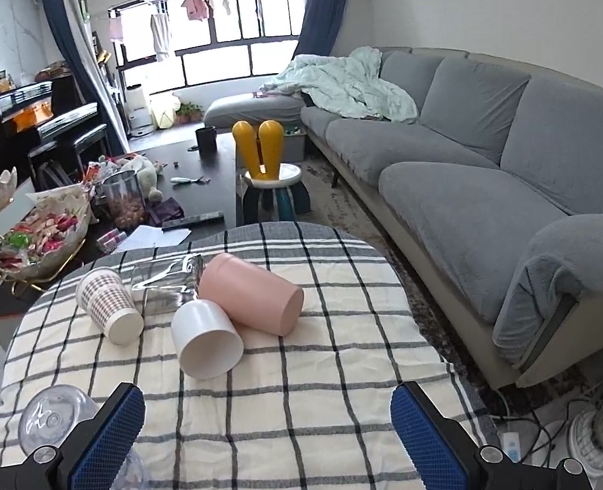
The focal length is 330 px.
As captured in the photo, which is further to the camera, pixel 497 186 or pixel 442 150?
pixel 442 150

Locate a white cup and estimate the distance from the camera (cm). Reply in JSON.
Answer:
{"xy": [208, 338], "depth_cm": 29.8}

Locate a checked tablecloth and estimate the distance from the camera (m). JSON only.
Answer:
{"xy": [290, 463], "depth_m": 0.241}

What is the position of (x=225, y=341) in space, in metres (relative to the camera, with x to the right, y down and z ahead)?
(-0.074, 0.095, 0.309)

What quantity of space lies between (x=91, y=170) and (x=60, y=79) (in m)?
2.514

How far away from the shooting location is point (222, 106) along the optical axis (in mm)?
2463

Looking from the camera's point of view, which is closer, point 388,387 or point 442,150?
point 388,387

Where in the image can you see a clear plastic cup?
(54, 417)

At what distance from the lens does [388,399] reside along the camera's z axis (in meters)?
0.294

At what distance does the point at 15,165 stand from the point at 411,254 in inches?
103.01

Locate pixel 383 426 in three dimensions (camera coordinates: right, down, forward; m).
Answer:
(0.081, 0.165, 0.268)

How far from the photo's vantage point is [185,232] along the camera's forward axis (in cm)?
75.5

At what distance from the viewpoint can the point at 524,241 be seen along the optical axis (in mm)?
679

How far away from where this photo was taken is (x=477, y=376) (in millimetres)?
817

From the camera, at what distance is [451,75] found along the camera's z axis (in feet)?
5.020

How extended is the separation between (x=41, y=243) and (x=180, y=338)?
0.576 metres

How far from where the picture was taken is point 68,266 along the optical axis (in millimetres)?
652

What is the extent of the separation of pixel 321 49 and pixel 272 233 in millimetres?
3091

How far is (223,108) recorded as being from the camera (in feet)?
7.913

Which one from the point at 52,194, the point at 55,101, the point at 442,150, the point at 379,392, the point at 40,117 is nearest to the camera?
the point at 379,392
